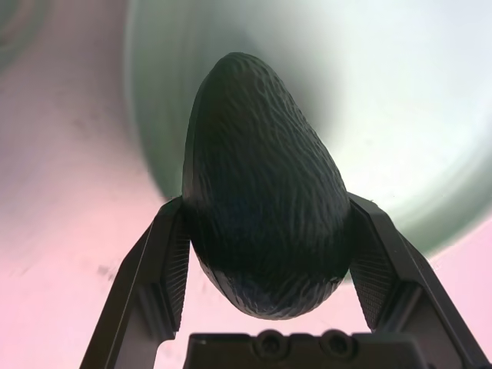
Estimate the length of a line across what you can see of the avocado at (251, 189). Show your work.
True size ≈ 5.2 cm
Edge pixels: (184, 217), (331, 157)
Apparent size = √((331 - 184)² + (217 - 157)²) = 159 px
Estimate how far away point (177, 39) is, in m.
0.120
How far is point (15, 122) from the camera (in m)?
0.114
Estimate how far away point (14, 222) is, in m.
0.126
